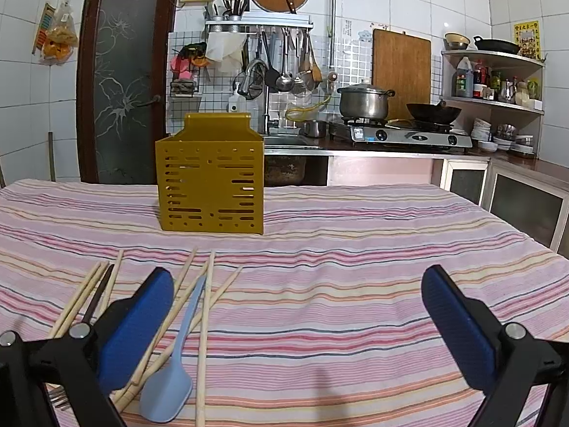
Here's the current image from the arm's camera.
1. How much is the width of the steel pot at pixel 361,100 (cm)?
23.5 cm
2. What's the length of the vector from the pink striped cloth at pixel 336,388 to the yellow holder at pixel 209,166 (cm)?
31.4 cm
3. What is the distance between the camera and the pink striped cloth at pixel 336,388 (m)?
0.168 m
